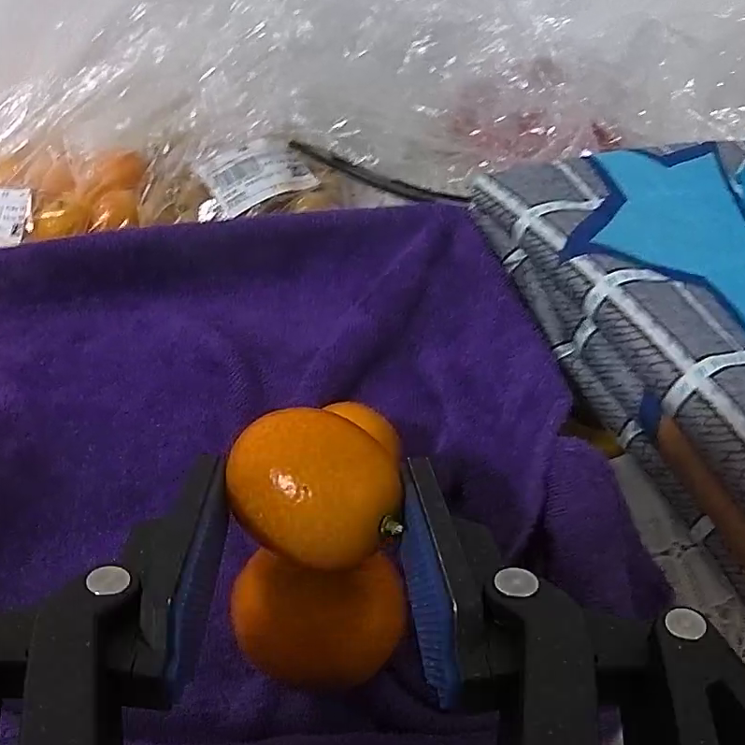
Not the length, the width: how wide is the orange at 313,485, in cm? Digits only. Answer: 3.4
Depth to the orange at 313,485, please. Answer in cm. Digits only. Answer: 10.6
